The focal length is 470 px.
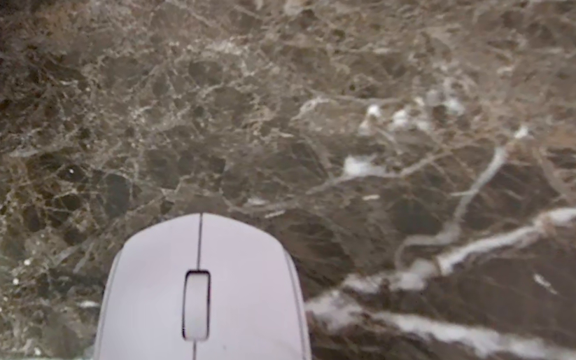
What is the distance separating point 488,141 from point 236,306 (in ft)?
0.289

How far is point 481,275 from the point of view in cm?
15.3

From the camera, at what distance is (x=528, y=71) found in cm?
16.2

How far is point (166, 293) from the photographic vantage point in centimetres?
12.4

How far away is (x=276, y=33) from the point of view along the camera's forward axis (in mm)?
159

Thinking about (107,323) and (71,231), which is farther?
(71,231)

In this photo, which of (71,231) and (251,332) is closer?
(251,332)

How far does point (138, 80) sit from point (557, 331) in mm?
140

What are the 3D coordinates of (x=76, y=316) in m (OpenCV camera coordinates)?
(-0.069, 0.042, 0.142)

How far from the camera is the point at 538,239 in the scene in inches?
6.12

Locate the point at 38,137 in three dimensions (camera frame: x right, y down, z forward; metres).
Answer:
(-0.087, -0.014, 0.149)

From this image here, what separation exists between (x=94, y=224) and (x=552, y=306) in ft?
0.441

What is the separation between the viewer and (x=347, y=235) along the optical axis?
0.152m

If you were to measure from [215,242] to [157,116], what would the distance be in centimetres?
4.8

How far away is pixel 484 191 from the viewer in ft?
0.513

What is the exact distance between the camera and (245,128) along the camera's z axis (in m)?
0.154

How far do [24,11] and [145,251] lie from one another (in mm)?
99

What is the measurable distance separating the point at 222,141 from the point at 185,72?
0.085 feet

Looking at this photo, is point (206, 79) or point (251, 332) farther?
point (206, 79)

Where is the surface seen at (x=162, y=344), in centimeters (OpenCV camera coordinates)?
(-3.3, 4.0, 11.8)

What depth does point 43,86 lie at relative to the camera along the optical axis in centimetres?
15.2
